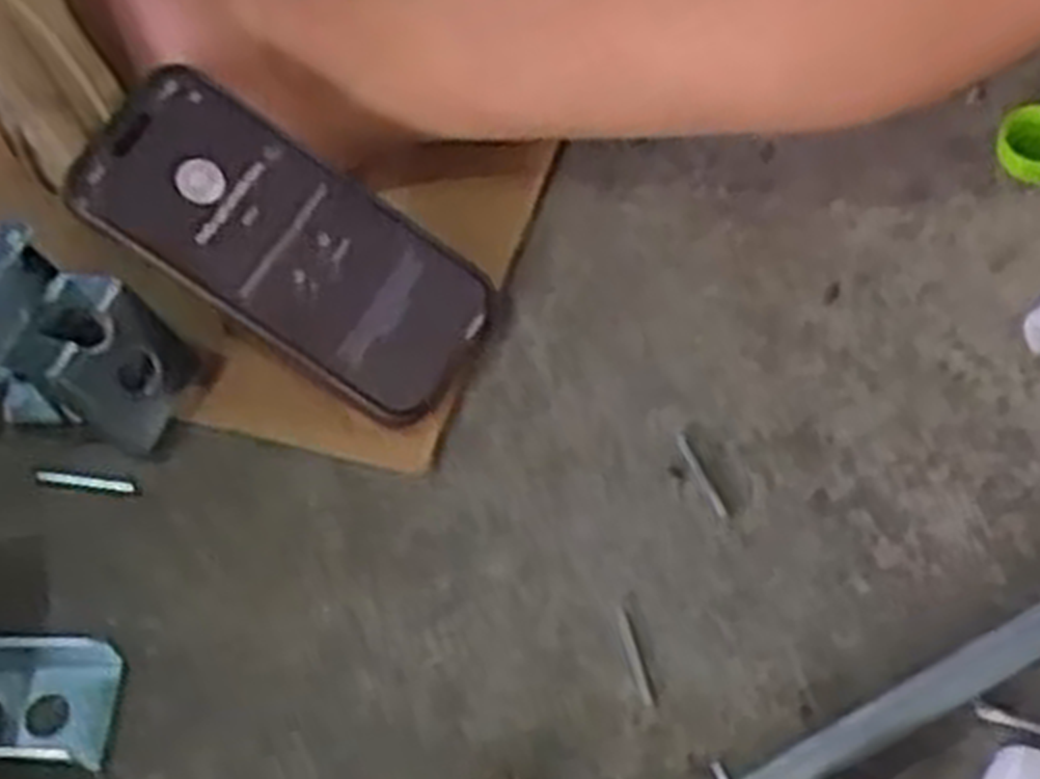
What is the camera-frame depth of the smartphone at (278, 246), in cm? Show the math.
Edge pixels: (108, 119), (468, 366)
Actual size parallel to the image plane ≈ 16.0 cm
Size in the image = √((468 − 108)² + (366 − 119)²) = 437 px
Focal length ≈ 1540 px
Depth = focal length × actual size ÷ size in the image = 1540 × 16.0 ÷ 437 = 56.4 cm
